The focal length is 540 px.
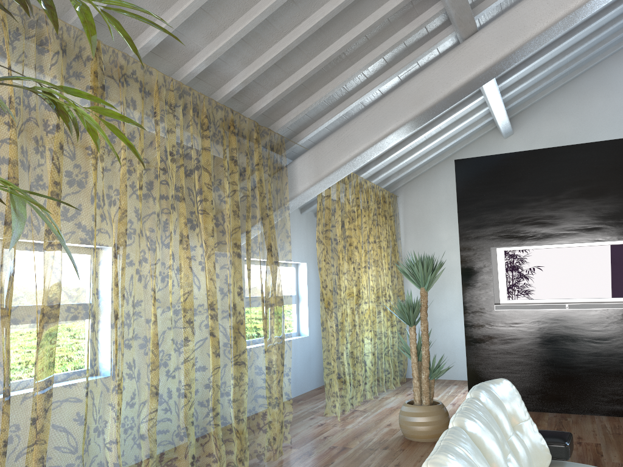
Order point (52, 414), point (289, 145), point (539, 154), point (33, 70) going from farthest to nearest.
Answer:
1. point (33, 70)
2. point (52, 414)
3. point (539, 154)
4. point (289, 145)

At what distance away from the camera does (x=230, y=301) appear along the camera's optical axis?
8294 mm

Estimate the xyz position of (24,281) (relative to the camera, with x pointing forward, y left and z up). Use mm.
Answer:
(7111, 3781, -629)

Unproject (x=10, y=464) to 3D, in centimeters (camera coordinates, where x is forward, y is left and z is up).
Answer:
(639, 357, -274)

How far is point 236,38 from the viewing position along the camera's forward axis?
11.1 feet

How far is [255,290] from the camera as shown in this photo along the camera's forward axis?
362 inches

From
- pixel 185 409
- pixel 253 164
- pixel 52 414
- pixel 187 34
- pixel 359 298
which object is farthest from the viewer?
pixel 359 298

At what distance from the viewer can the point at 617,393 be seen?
5.00 m

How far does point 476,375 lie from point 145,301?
4.50m

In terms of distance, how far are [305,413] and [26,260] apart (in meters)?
4.34

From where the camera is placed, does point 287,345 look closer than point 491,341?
No

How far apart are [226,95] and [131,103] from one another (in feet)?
14.4

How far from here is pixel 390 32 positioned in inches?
166

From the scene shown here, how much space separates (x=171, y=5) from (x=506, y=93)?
455 centimetres

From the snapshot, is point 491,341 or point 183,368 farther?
point 183,368

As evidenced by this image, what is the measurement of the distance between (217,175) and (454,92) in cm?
522

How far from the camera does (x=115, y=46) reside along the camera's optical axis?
3093 mm

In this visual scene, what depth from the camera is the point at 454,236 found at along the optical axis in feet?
24.3

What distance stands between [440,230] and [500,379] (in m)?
5.08

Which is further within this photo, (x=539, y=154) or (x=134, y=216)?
(x=134, y=216)

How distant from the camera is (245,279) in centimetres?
906

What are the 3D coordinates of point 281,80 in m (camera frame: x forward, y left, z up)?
(4.14, 0.23, 1.17)

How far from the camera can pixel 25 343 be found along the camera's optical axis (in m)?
6.88
